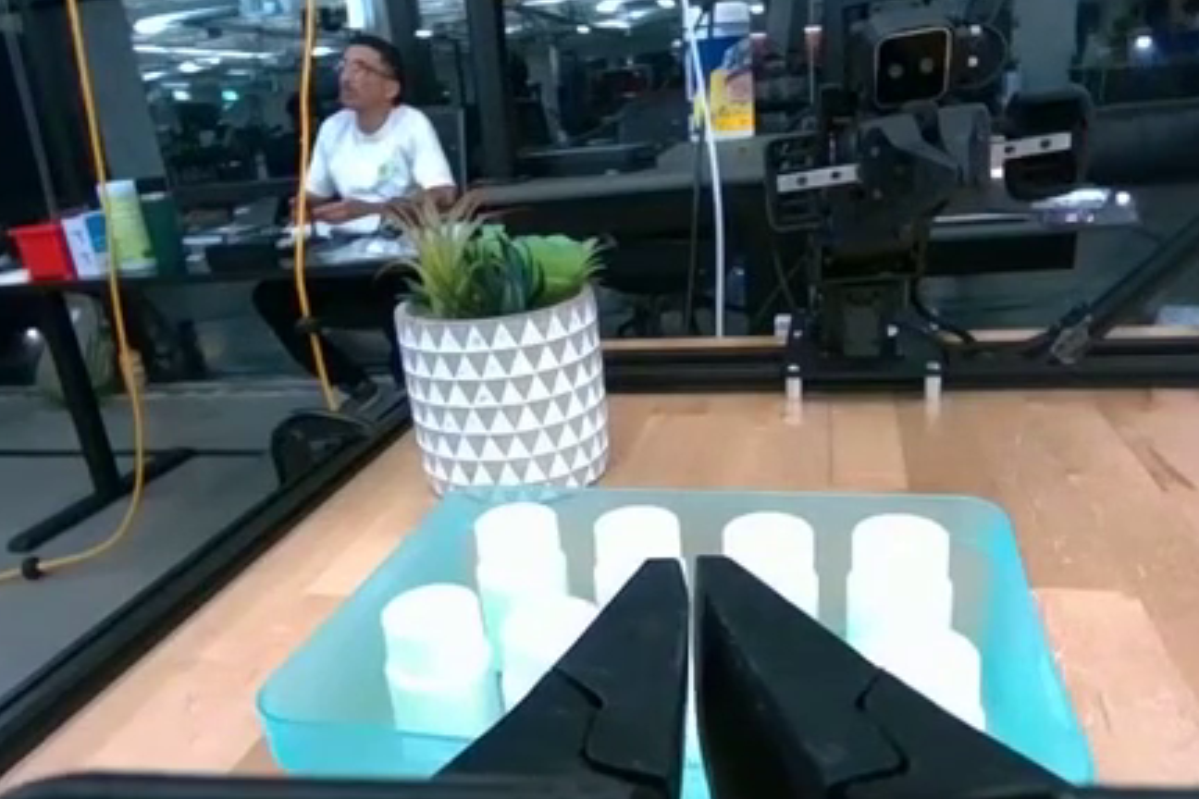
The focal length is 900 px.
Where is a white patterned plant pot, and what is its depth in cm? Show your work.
Position in the image: (506, 392)
Edge pixels: (410, 401), (604, 386)
Size in pixels = √((604 − 410)² + (401 − 386)²) = 195 px
Actual size ≈ 12.4 cm
Depth = focal length × actual size ÷ size in pixels = 900 × 12.4 ÷ 195 = 57.2 cm
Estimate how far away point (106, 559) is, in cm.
242.2
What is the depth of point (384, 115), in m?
2.662
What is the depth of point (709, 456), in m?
0.628
